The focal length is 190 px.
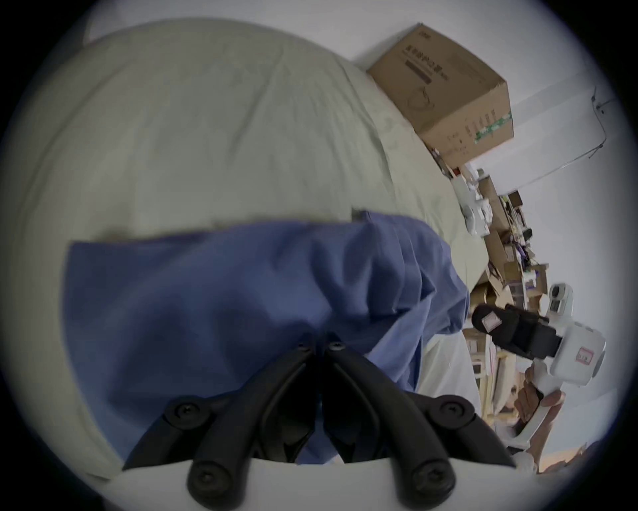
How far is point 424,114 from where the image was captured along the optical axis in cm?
55.9

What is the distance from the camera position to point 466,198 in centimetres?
61.5

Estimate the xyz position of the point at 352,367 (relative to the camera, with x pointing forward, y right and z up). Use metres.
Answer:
(0.070, 0.014, -0.047)

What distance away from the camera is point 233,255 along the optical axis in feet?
0.37

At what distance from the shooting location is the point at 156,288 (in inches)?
3.22

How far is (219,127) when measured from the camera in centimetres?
13.5

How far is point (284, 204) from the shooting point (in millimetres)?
151

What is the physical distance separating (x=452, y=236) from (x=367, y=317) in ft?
1.34

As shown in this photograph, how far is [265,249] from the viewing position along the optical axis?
0.407 ft

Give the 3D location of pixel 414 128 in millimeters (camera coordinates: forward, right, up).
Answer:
(612, 401, 536)

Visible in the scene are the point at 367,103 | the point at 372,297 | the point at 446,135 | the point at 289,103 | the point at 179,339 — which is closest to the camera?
the point at 179,339

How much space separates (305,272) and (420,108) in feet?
2.91

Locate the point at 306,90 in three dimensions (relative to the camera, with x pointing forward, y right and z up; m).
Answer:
(0.237, -0.022, 0.279)

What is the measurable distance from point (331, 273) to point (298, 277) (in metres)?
0.03

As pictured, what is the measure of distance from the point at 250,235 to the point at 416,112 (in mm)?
890

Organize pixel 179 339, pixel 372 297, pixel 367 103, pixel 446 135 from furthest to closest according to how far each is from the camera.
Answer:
1. pixel 446 135
2. pixel 367 103
3. pixel 372 297
4. pixel 179 339

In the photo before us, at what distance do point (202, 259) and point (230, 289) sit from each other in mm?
25

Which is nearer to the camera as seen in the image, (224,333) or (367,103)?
(224,333)

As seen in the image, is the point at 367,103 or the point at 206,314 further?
the point at 367,103

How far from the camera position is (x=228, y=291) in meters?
0.11

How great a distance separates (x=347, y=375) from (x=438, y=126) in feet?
2.89

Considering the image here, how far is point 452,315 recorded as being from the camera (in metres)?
0.21

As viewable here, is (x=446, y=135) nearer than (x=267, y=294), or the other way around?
(x=267, y=294)
